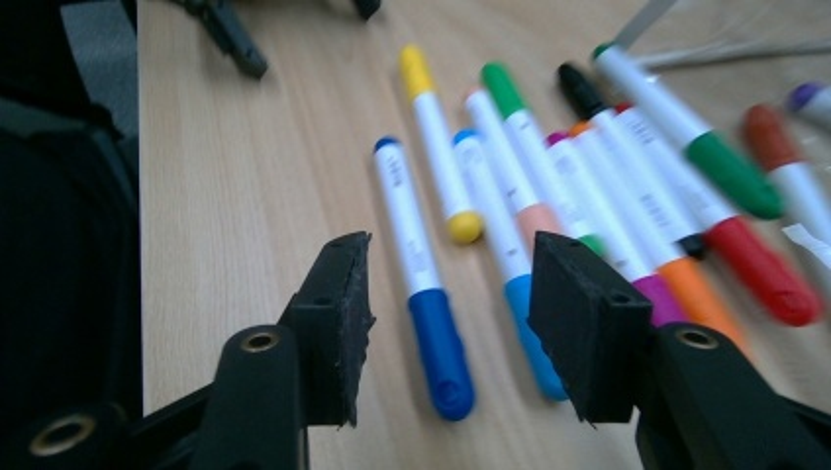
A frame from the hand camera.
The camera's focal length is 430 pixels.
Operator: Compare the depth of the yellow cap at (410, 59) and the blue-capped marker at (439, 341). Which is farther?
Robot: The yellow cap.
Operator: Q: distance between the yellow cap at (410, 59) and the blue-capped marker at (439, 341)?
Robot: 17 centimetres.
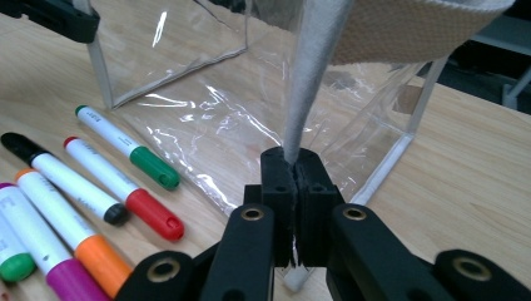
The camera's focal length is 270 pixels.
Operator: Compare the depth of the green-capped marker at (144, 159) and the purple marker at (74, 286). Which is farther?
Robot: The green-capped marker.
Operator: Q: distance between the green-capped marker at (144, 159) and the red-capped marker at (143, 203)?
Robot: 4 centimetres.
